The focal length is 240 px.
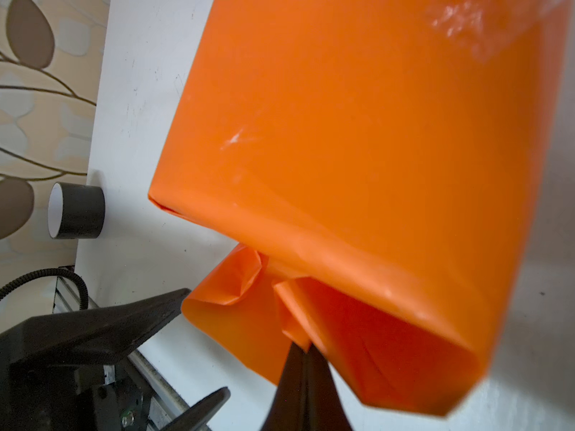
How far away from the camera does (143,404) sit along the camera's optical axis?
289 mm

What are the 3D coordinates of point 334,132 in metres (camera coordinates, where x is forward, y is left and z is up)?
(0.073, -0.015, 0.024)

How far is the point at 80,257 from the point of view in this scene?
49.0 centimetres

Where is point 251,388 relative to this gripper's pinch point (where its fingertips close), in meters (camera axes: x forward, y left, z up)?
(0.106, 0.036, -0.082)

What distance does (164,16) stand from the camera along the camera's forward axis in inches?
12.98

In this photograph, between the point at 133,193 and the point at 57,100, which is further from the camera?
the point at 57,100

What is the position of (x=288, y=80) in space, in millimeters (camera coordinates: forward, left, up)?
(85, -1, 45)

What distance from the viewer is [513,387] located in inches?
4.15

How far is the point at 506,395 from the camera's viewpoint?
0.107m

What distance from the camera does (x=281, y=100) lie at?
85 millimetres

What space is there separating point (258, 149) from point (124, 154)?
0.389 m

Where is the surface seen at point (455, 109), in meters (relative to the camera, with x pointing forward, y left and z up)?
(0.062, -0.046, 0.027)

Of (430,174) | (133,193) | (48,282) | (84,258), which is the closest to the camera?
(430,174)

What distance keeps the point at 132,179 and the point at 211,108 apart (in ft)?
1.028

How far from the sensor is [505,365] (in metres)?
0.107

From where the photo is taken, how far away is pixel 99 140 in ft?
1.517

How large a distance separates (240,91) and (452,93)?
75 mm

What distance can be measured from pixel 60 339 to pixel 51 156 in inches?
20.19

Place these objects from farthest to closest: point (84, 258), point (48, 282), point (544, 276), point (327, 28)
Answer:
point (48, 282) > point (84, 258) > point (544, 276) > point (327, 28)

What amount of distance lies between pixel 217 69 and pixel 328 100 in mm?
63

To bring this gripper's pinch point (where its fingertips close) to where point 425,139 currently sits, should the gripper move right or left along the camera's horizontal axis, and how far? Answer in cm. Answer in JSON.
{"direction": "right", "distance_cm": 3.0}

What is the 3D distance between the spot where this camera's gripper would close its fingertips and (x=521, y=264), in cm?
10.6

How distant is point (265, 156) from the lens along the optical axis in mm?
85

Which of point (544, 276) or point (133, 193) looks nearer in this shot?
point (544, 276)

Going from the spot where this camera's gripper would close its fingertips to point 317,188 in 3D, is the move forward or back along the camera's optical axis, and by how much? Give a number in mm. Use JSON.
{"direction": "back", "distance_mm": 24}

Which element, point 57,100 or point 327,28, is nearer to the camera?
point 327,28

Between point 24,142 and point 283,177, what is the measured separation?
2.076ft
